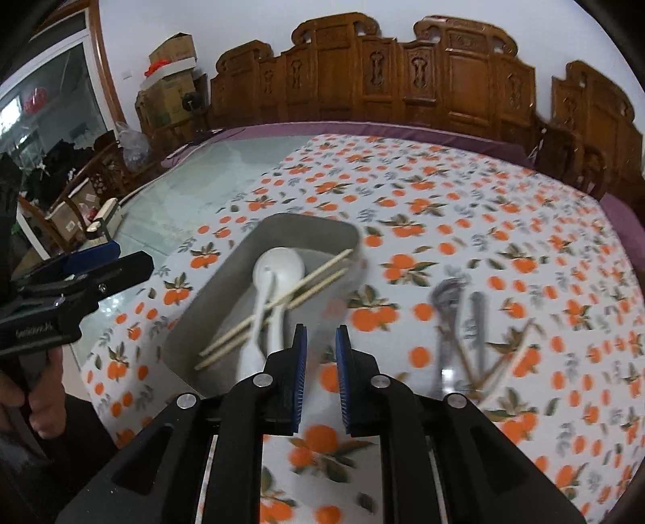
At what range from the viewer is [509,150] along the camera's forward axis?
756 millimetres

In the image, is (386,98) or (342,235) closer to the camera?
(342,235)

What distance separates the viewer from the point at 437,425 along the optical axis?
0.060 metres

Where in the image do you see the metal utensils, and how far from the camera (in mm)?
(447,294), 241 mm

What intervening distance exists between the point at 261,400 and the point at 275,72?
1709 millimetres

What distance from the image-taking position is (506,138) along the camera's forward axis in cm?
79.1

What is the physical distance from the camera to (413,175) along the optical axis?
42.1cm

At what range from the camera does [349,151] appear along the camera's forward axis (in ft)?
1.761

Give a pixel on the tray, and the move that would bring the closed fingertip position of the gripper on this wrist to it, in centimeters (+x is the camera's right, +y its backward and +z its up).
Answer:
(306,220), offset (-1.7, -15.0, 9.5)

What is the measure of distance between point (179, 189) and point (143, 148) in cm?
136.7

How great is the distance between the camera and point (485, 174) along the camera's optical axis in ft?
1.351

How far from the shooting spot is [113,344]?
0.248 metres

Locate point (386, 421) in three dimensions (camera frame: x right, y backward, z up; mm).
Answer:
(19, -61, -43)

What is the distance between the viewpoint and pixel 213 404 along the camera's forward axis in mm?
68

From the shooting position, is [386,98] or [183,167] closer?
[183,167]

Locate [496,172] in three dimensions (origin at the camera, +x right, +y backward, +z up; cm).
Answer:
(38.7, -41.5, 22.0)

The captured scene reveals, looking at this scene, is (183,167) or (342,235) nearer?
(342,235)

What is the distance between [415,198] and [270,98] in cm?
142.5

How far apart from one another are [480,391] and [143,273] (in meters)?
0.270
